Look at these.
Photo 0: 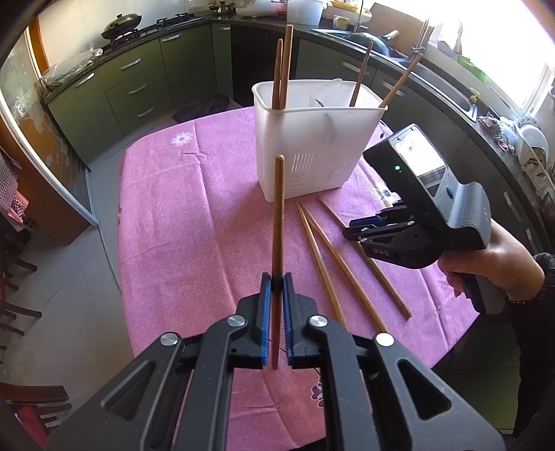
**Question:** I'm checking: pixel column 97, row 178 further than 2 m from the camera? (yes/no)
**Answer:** No

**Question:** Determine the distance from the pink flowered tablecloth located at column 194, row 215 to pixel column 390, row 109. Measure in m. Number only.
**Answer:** 0.786

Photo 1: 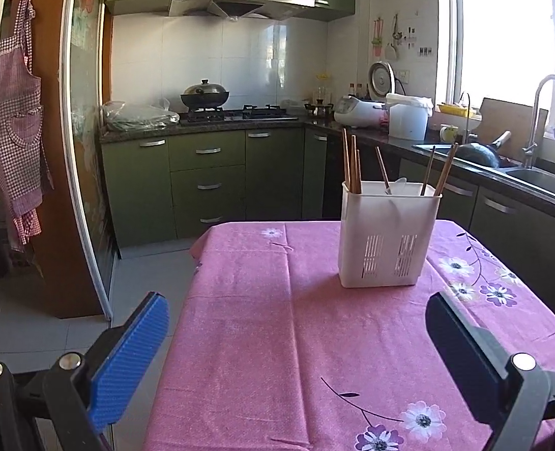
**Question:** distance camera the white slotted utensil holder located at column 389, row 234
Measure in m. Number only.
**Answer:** 0.437

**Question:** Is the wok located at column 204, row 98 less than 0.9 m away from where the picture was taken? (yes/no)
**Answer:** No

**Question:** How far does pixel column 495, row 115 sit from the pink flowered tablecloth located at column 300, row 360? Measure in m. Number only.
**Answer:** 1.528

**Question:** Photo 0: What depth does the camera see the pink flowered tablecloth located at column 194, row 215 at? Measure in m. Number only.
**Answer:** 0.293

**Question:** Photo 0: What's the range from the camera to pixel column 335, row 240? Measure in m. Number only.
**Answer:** 0.290

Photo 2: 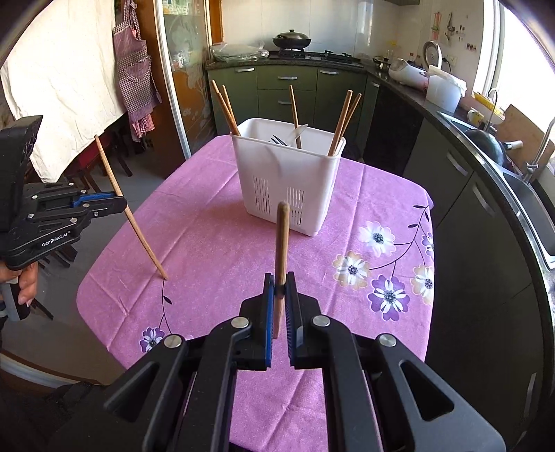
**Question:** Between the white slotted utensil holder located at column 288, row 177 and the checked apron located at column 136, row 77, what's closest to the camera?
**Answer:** white slotted utensil holder

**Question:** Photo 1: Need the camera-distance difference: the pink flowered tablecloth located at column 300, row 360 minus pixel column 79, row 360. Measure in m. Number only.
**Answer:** 0.281

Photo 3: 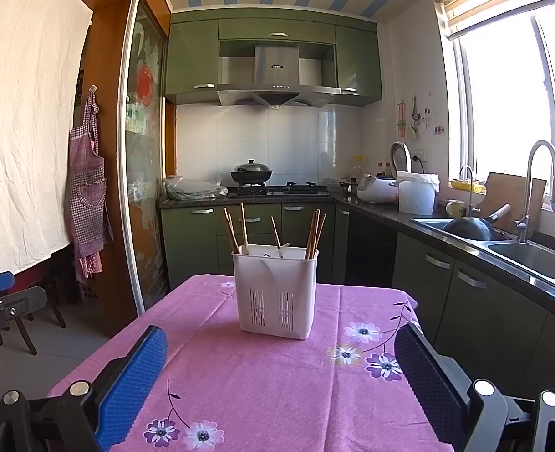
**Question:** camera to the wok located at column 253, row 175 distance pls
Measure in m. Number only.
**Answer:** 2.131

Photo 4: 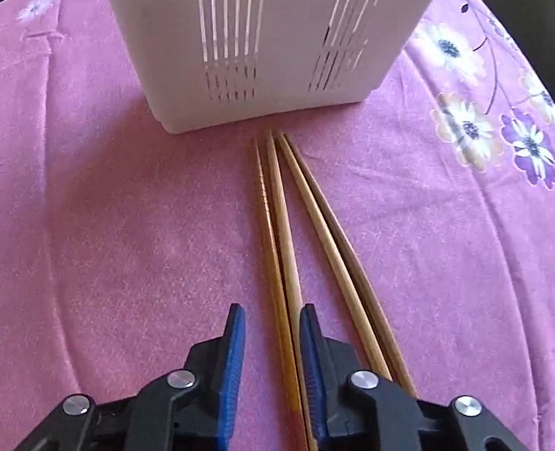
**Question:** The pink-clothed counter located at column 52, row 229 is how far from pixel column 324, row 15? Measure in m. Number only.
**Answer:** 0.179

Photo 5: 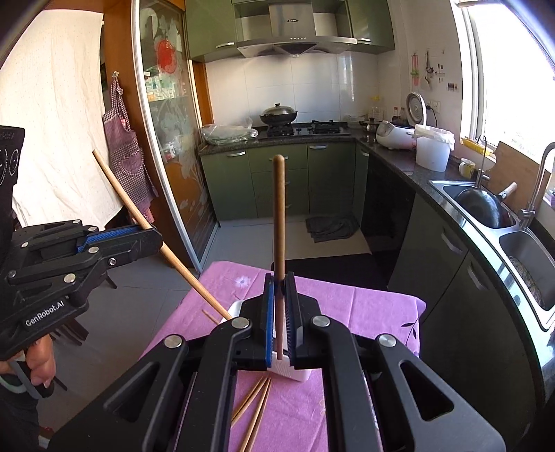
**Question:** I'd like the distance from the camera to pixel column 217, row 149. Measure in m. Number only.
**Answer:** 1.619

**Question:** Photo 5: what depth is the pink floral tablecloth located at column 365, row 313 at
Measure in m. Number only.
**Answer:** 0.441

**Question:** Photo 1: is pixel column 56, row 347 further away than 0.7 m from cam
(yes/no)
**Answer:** Yes

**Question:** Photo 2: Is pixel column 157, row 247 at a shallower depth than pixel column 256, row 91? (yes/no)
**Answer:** Yes

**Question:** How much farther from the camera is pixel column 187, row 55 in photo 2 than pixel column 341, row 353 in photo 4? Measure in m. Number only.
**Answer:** 0.932

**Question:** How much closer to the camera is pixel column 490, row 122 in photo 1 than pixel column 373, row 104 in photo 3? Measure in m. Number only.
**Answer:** 1.071

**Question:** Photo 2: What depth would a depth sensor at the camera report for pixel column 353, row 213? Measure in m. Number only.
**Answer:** 0.382

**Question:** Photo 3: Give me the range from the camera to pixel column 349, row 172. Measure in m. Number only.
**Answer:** 2.580

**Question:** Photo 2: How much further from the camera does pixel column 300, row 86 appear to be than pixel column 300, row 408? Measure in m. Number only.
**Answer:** 1.230

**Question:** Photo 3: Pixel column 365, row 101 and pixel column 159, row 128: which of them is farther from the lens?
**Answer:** pixel column 365, row 101

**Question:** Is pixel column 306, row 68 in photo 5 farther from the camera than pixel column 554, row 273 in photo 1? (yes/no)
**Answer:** Yes

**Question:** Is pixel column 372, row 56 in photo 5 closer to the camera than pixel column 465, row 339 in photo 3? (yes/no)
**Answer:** No

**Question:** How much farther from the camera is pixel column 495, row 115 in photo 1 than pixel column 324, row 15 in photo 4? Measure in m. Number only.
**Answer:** 1.091

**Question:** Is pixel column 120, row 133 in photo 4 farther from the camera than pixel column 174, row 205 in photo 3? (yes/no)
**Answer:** No

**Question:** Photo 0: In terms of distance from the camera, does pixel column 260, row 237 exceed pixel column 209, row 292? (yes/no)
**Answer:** Yes

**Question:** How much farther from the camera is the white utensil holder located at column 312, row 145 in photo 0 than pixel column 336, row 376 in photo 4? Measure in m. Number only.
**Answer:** 0.137

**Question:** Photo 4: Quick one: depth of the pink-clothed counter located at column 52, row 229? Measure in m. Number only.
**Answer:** 0.166

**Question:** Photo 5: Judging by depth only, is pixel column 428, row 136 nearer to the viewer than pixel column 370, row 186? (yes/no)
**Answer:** Yes

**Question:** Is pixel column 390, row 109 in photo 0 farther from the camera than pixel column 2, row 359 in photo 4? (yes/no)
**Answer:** Yes

